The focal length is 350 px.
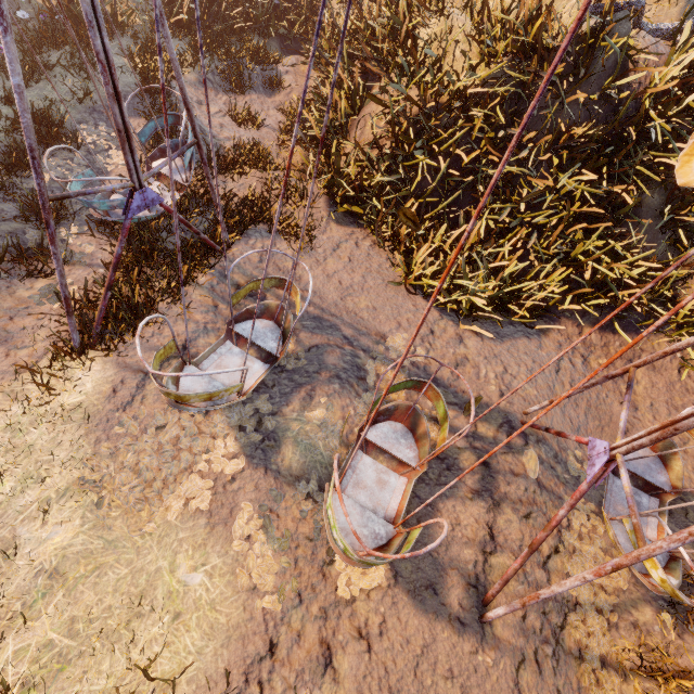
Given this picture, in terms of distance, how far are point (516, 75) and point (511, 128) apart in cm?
105

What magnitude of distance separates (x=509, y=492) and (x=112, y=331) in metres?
6.14

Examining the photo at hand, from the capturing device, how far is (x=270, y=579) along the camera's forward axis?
147 inches

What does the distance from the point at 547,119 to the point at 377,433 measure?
6.71 meters

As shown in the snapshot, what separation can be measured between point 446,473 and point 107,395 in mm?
4761

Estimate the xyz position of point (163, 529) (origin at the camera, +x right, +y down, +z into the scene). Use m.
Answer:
(-2.12, 2.11, 4.00)

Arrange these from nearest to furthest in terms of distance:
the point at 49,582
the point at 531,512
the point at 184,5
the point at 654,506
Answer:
the point at 49,582
the point at 531,512
the point at 654,506
the point at 184,5

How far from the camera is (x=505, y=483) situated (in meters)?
5.00

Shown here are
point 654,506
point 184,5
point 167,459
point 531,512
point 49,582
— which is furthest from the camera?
point 184,5

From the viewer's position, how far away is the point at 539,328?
285 inches

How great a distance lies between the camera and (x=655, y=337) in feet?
23.8

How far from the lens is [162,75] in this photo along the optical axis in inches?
100

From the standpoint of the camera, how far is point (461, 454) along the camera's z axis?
5355 millimetres

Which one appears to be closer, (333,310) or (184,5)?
(333,310)

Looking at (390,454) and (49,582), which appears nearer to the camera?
(49,582)

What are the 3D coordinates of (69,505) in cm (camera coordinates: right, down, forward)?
(-298, 171, 374)

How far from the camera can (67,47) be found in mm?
9164

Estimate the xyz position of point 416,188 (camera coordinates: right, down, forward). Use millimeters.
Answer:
(1612, -3662, 8000)

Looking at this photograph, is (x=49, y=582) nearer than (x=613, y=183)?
Yes

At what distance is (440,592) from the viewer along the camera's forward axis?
4098mm

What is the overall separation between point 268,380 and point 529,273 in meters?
5.53

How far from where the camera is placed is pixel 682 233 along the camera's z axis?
277 inches

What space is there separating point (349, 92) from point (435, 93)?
2.21 metres
